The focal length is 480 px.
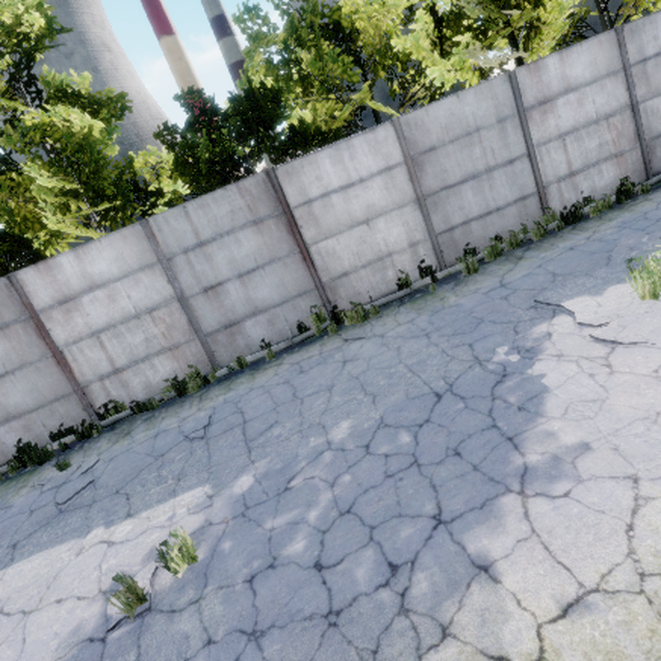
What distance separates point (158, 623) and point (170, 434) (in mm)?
4360

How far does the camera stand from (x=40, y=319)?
416 inches

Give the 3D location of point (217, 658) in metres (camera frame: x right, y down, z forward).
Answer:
(-0.98, 2.85, 4.59)

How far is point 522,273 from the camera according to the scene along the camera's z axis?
955 cm

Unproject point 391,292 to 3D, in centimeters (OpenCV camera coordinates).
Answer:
(147, -95, 1148)

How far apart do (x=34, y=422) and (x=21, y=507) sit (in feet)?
8.70

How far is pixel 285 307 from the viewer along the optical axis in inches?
441

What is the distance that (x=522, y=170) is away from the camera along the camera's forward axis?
36.0 ft

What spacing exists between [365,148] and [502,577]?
853 cm

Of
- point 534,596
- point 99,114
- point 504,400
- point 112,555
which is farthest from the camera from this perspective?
point 99,114

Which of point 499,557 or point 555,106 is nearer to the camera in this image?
point 499,557

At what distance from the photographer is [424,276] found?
37.3 ft

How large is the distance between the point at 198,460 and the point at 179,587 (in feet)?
8.30

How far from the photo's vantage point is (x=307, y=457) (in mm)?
6804

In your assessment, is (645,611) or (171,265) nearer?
(645,611)

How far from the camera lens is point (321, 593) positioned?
15.5 ft

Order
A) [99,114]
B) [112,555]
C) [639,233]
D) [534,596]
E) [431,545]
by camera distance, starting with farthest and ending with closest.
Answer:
1. [99,114]
2. [639,233]
3. [112,555]
4. [431,545]
5. [534,596]

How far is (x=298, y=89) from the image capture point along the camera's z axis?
16913mm

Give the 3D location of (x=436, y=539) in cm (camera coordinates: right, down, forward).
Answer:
(101, 193, 472)

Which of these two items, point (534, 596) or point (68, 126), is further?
point (68, 126)

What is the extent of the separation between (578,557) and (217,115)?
1450 centimetres

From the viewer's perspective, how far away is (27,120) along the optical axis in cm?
1136

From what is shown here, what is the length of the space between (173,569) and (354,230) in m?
7.43
